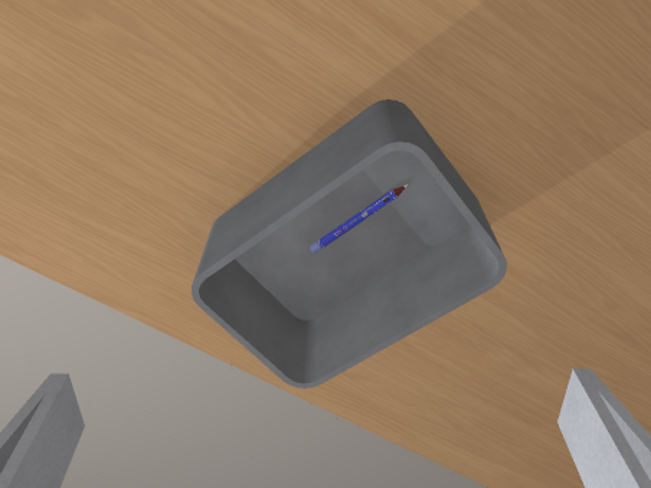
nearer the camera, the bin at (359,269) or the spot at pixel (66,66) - the spot at pixel (66,66)
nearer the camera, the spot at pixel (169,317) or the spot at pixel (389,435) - the spot at pixel (169,317)
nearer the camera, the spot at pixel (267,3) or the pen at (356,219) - the spot at pixel (267,3)
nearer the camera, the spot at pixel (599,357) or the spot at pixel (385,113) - the spot at pixel (385,113)
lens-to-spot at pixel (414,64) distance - 15.2in
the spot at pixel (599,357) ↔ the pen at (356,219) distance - 10.6in
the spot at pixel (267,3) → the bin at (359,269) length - 8.5in
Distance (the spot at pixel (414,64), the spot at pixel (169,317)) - 11.6in
